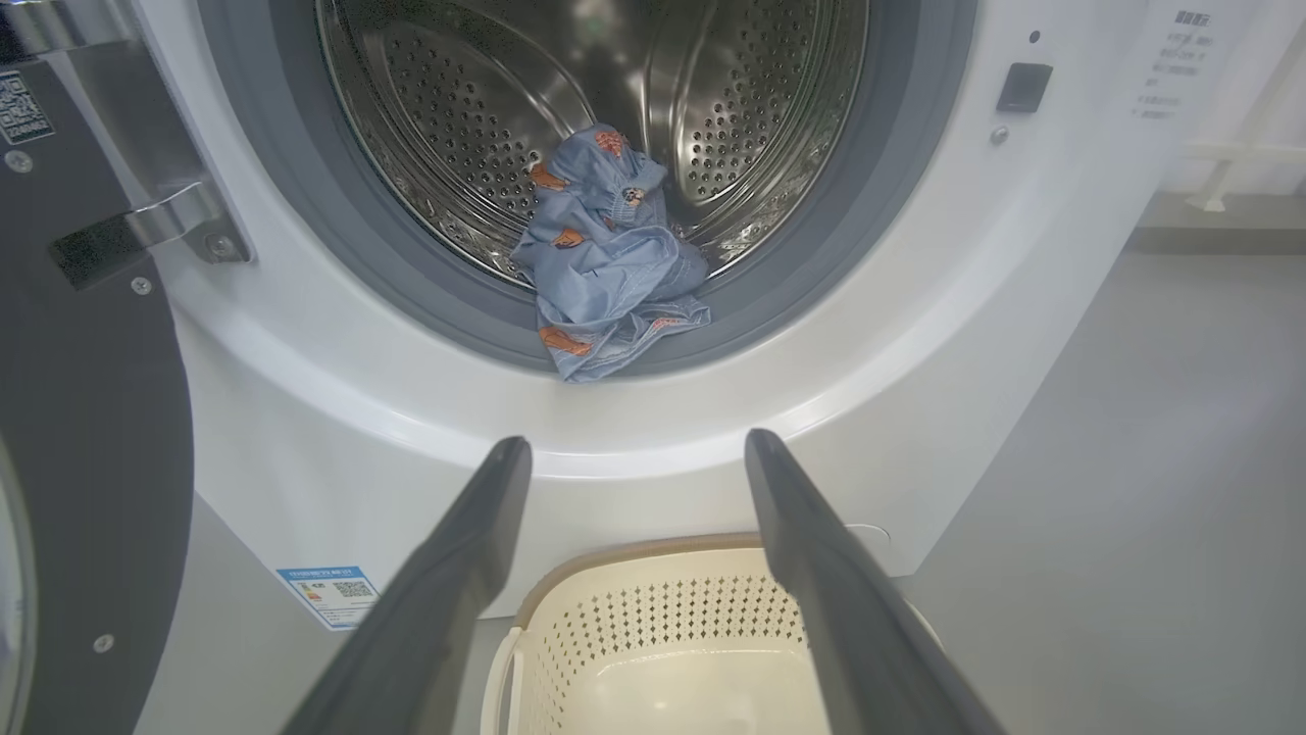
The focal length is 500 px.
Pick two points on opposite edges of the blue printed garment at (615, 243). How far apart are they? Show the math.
Physical span ≈ 9.8 cm
Endpoints: (531, 280), (666, 221)
Span in the image = √((666 - 531)² + (280 - 221)²) = 147 px
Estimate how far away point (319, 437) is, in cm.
30.9
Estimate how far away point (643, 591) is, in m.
0.435
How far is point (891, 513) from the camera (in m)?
0.436
